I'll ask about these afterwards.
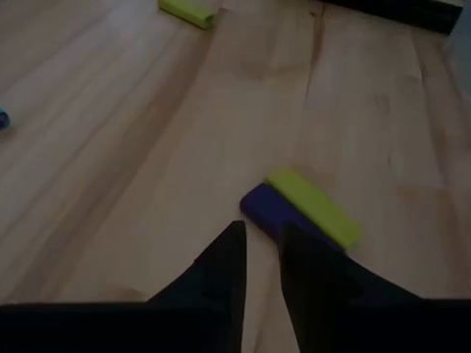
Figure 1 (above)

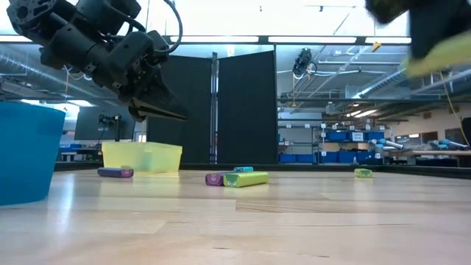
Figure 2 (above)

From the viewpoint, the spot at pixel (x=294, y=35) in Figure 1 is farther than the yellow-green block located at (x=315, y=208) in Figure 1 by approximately 193 mm.
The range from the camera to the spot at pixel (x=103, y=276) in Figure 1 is 186 mm.
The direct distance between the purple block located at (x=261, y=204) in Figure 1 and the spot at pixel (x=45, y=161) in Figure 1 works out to 162 mm.
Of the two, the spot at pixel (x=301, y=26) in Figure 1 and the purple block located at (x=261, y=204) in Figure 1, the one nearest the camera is the purple block located at (x=261, y=204) in Figure 1.
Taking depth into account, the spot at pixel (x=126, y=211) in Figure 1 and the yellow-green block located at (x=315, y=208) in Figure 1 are 131 mm apart.
